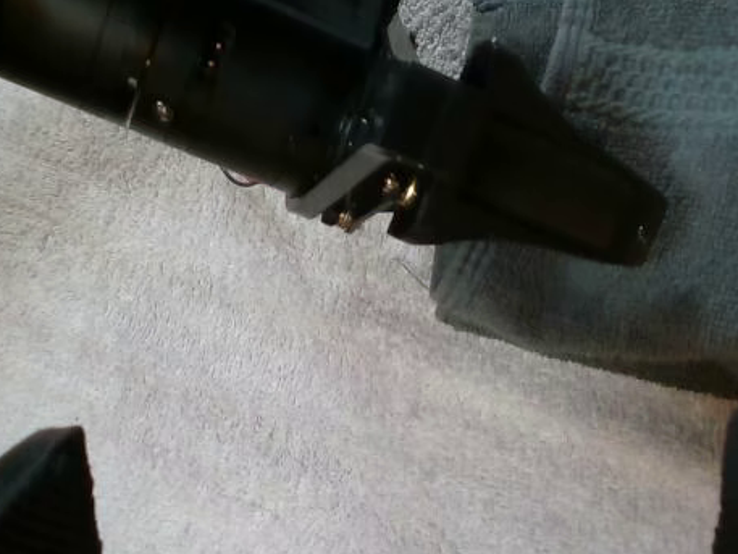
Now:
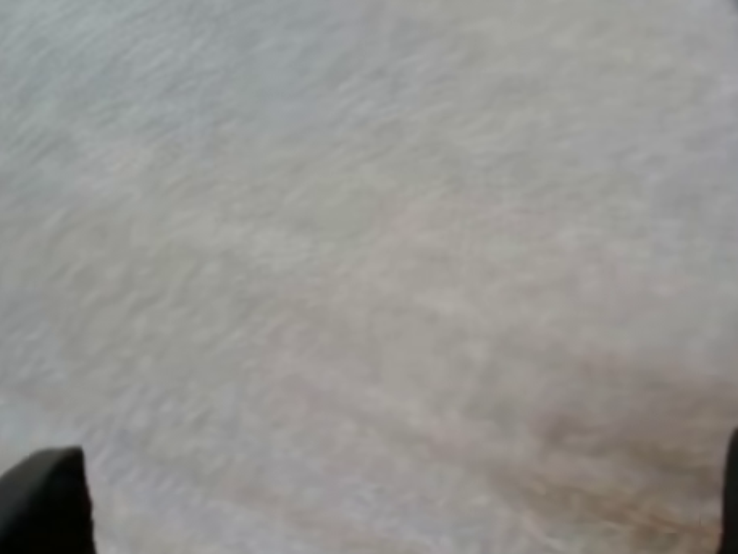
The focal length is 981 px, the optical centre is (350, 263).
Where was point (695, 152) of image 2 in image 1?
out of view
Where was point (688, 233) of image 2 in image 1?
out of view
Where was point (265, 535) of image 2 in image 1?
[568, 381]
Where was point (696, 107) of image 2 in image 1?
out of view
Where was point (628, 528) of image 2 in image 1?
out of view
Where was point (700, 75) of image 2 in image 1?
out of view
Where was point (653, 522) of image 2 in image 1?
out of view
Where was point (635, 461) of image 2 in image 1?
out of view
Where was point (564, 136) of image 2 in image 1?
out of view
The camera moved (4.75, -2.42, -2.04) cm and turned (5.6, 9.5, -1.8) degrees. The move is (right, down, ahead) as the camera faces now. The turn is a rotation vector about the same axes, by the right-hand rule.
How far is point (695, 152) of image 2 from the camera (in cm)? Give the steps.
Same point in image 1: out of view, so can't triangulate
Depth ≈ 34.5 cm
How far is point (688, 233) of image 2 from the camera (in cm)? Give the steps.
Same point in image 1: out of view, so can't triangulate
Depth ≈ 33.9 cm
